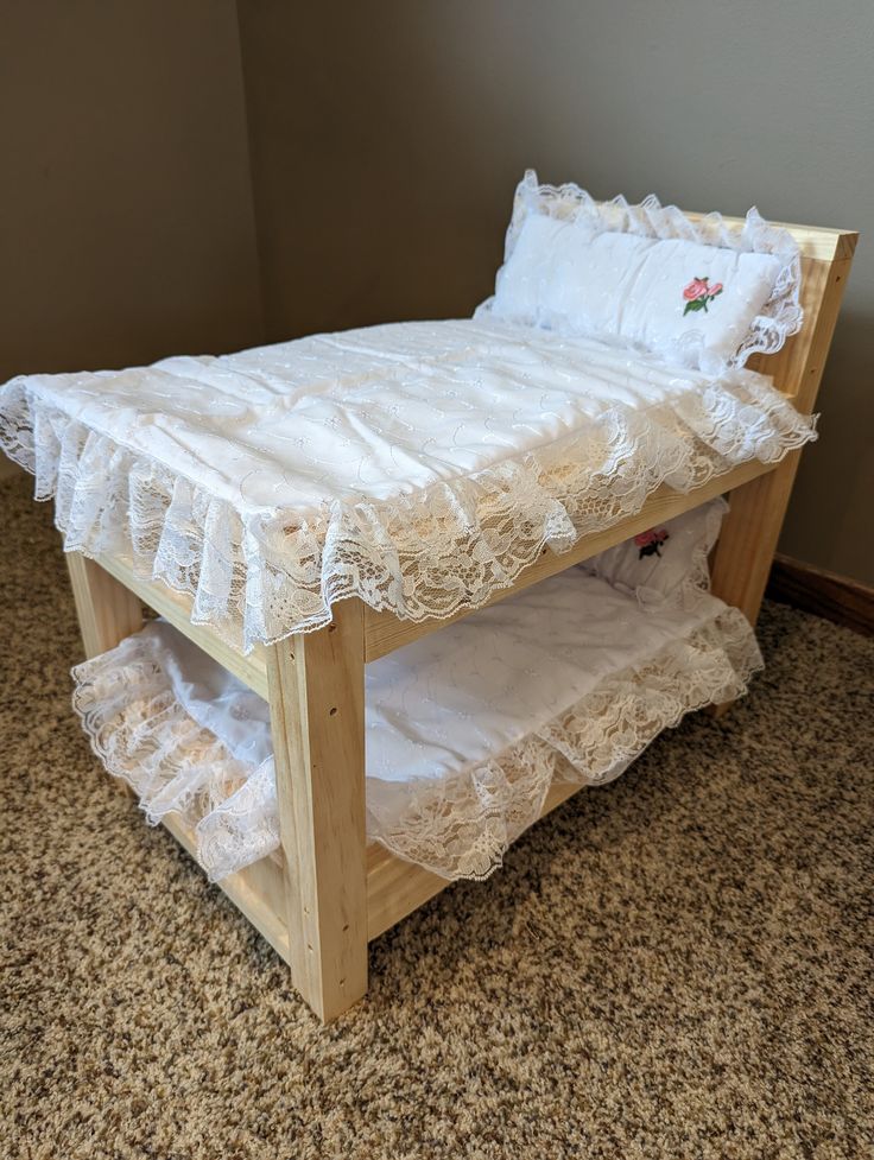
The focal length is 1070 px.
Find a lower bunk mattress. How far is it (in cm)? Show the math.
Location: (425, 720)
Edges: (107, 767), (758, 663)
Span in pixels = sqrt((758 - 107)**2 + (767 - 663)**2) = 659 px
Real span ~ 48.4 cm
Distance from the camera = focal length * real span / span in pixels = 1070 * 48.4 / 659 = 78.6 cm
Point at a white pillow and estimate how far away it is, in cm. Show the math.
Location: (648, 277)
Edges: (508, 253), (798, 305)
Span in pixels = sqrt((798 - 508)**2 + (305 - 253)**2) = 295 px
Real span ~ 24.2 cm
Distance from the camera = focal length * real span / span in pixels = 1070 * 24.2 / 295 = 87.8 cm
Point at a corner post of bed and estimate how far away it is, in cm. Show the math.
Location: (800, 388)
Edges: (736, 606), (836, 232)
Span in pixels = sqrt((836 - 736)**2 + (606 - 232)**2) = 387 px
Real span ~ 32.4 cm
Distance from the camera = focal length * real span / span in pixels = 1070 * 32.4 / 387 = 89.6 cm
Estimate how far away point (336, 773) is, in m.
0.619
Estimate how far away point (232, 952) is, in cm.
73.9
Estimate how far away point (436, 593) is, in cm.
60.6
